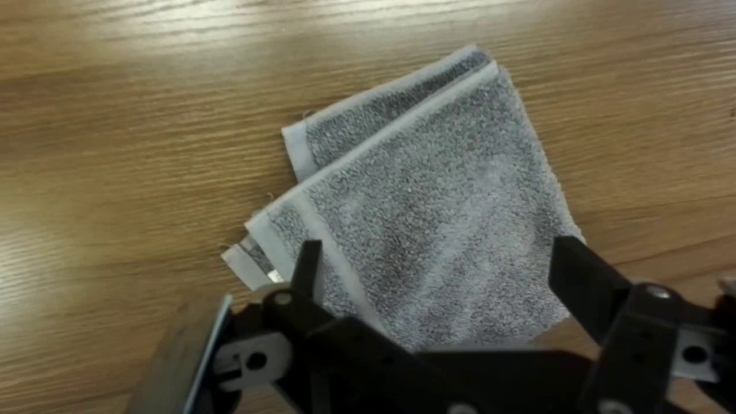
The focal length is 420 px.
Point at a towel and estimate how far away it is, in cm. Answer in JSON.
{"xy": [320, 138], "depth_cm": 26.1}
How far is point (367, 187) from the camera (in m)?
0.265
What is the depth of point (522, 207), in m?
0.278
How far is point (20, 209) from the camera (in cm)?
26.0
